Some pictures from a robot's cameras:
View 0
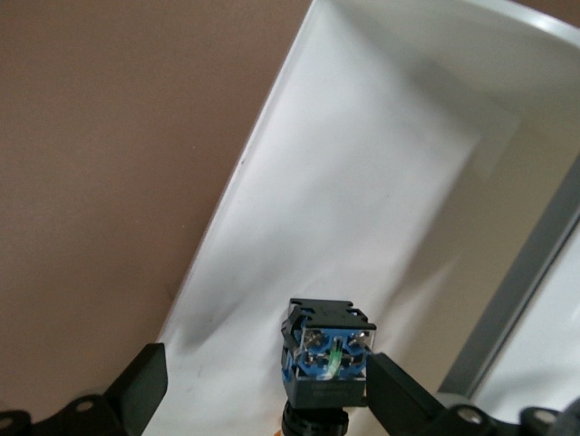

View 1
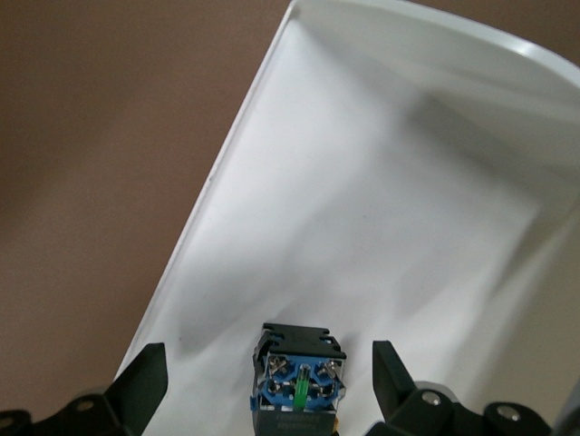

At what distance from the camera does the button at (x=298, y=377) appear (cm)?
14.8 centimetres
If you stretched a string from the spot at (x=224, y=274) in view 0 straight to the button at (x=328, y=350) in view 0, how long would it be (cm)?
5.5 centimetres
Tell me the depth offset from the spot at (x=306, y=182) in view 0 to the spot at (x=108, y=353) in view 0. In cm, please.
22.4 centimetres
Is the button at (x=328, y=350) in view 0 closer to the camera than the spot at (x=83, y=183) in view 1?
yes
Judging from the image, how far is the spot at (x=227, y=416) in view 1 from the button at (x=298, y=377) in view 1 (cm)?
5.3 centimetres
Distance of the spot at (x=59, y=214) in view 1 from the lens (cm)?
33.9 centimetres
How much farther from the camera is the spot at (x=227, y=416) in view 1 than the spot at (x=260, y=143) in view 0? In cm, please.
2.8 centimetres
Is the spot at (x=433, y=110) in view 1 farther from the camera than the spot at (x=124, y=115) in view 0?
no
